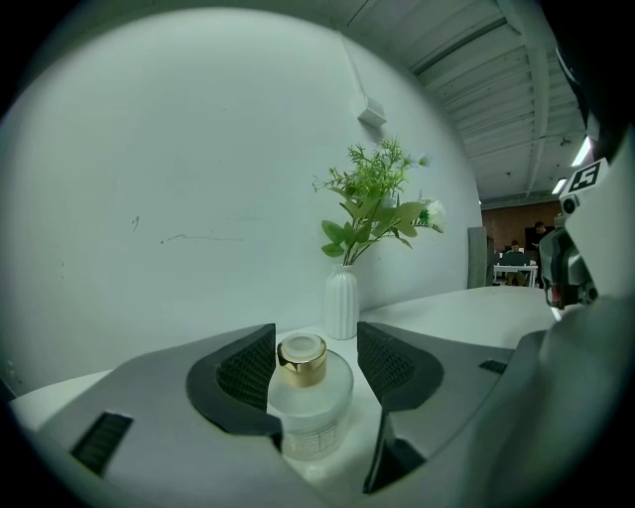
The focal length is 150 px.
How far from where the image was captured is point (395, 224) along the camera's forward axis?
21.3cm

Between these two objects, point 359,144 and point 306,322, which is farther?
point 359,144

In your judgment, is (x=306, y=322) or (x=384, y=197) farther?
(x=306, y=322)

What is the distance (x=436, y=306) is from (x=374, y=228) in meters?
0.308

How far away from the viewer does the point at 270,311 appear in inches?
10.35

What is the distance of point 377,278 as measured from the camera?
1.241 feet

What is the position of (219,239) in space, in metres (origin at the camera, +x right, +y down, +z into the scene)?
(-0.168, -0.023, 0.229)

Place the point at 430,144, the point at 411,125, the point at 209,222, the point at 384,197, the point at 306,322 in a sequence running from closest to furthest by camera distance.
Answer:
the point at 384,197, the point at 209,222, the point at 306,322, the point at 411,125, the point at 430,144

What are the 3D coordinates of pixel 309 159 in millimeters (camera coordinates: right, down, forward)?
(-20, -206, 296)

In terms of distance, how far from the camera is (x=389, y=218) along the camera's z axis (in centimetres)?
21.5

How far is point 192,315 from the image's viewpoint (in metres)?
0.206

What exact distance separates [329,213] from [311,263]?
0.114 metres

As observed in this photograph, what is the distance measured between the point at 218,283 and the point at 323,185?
11.18 inches

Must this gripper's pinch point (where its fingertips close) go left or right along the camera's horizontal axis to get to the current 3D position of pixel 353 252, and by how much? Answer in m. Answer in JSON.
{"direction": "right", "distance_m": 0.052}

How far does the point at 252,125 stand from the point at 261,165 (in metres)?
0.102

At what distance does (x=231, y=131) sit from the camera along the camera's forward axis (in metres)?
0.226

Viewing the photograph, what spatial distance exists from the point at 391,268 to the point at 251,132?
0.480 m

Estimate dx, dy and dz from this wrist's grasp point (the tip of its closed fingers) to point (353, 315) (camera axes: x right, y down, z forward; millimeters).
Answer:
(51, 51, 129)

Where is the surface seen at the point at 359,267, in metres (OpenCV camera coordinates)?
(0.099, 0.034, 0.351)

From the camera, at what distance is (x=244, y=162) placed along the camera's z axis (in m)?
0.241

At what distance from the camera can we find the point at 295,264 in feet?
0.933

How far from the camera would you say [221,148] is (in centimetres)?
22.1

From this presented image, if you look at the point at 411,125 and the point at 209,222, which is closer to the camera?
the point at 209,222

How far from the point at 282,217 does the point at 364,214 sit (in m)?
0.149

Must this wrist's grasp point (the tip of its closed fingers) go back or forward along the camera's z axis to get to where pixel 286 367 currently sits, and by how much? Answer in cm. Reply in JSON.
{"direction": "back", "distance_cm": 2.3}

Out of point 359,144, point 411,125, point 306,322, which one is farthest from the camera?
point 411,125

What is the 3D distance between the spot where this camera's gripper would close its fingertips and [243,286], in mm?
194
